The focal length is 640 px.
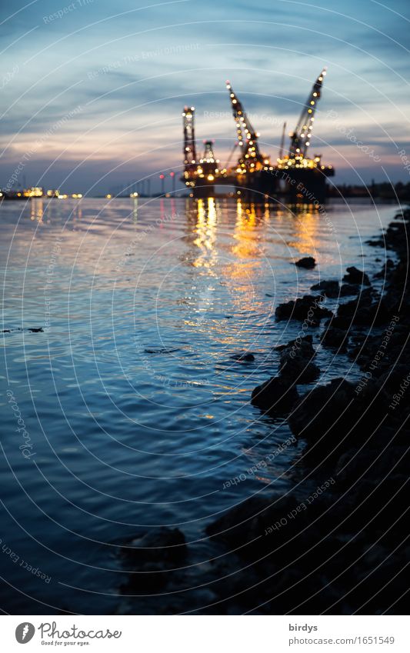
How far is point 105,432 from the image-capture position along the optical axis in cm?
1145

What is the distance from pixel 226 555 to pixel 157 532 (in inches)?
34.9

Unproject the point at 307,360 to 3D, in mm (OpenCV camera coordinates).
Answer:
(2439, 807, 15234)

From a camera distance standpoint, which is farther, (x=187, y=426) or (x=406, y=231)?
(x=406, y=231)

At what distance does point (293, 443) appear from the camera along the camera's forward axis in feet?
35.5

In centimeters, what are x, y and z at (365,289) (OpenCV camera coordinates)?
(651, -150, 2602)

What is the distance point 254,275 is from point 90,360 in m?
20.4

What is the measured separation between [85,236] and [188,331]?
47.7 meters

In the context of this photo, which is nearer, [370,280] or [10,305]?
[10,305]

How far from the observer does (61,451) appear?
10.7 meters

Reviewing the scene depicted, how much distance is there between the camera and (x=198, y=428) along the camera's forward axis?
11.7m

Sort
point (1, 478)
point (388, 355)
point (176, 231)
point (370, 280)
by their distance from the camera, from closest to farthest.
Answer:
point (1, 478) → point (388, 355) → point (370, 280) → point (176, 231)

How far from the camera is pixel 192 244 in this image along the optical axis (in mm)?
57219

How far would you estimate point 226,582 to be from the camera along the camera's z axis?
6957 millimetres

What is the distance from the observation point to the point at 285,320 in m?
22.1

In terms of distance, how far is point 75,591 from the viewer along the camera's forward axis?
22.7ft

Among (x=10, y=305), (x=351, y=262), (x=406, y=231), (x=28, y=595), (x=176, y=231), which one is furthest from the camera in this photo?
(x=176, y=231)

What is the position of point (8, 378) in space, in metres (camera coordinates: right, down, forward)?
(-4.43, 1.18, 14.39)

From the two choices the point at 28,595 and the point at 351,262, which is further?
the point at 351,262

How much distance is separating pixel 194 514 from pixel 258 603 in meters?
2.00

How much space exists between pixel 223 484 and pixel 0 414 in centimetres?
505

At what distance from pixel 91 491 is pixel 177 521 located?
5.09ft

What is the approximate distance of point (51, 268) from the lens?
36406 millimetres
